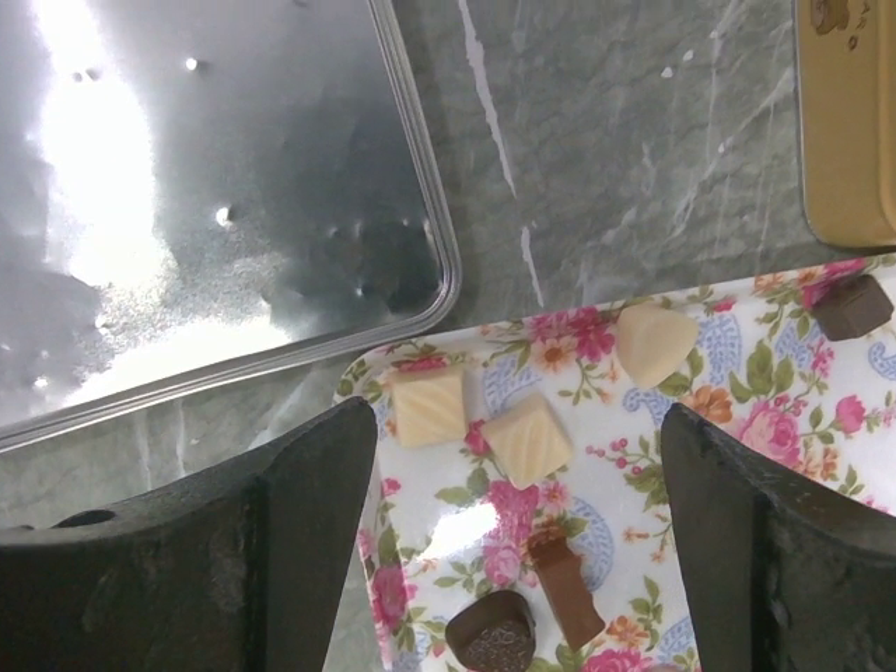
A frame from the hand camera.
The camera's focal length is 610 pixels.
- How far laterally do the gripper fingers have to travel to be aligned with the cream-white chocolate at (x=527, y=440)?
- right by 0.1 centimeters
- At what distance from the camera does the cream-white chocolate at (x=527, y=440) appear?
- approx. 21.7 centimeters
